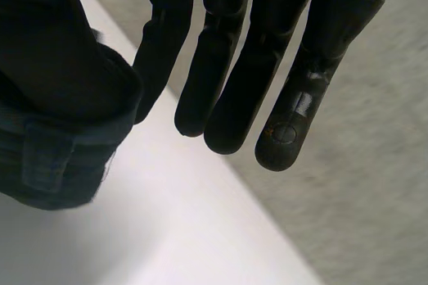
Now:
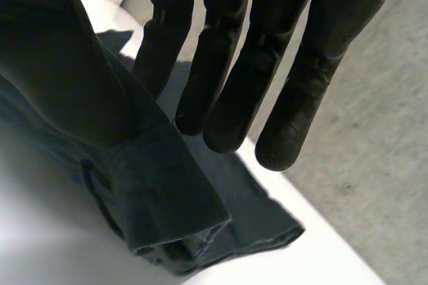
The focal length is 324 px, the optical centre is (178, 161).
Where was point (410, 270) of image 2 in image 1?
[274, 184]
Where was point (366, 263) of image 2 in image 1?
[239, 179]
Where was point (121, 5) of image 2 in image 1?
out of view
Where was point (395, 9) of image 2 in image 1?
out of view
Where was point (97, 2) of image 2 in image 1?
out of view
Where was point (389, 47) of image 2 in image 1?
out of view
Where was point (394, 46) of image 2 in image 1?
out of view
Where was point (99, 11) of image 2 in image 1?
out of view
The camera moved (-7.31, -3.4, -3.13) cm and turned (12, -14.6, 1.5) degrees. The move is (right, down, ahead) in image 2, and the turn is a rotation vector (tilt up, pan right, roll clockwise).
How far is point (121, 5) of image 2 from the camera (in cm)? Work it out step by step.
In image 1: out of view, so can't triangulate
Depth by eye ≈ 94.3 cm
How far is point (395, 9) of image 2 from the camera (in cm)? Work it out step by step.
In image 1: out of view, so can't triangulate
Depth by eye ≈ 57.4 cm
